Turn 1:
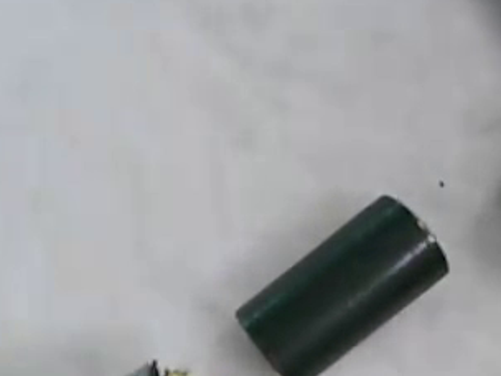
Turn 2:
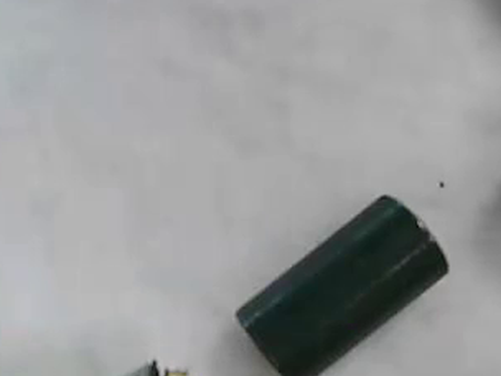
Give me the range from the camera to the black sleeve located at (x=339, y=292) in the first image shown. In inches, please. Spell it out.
Five inches
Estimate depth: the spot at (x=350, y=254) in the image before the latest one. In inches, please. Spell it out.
Five inches
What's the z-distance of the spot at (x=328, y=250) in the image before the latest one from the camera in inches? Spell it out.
Six inches
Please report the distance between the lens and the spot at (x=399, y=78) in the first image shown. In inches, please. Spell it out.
Six inches
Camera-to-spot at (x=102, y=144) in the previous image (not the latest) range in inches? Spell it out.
Six inches
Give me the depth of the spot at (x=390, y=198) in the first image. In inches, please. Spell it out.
Six inches
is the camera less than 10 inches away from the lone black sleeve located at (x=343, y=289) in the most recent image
Yes
